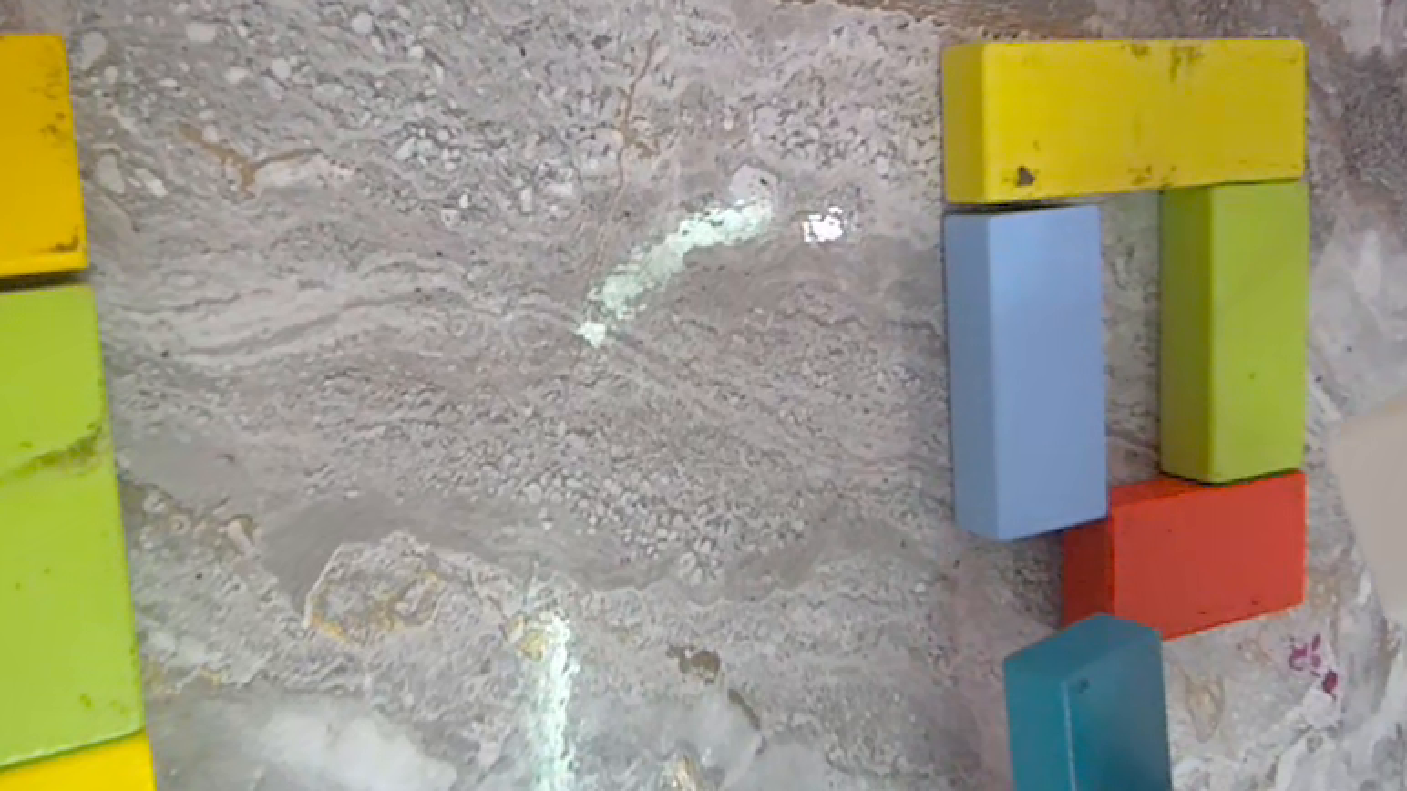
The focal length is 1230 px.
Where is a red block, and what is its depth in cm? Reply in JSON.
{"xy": [1187, 560], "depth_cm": 26.4}
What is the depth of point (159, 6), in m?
0.18
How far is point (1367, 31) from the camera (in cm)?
30.0
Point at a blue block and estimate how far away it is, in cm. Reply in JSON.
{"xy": [1028, 256], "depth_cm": 23.9}
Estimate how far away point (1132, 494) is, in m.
0.26
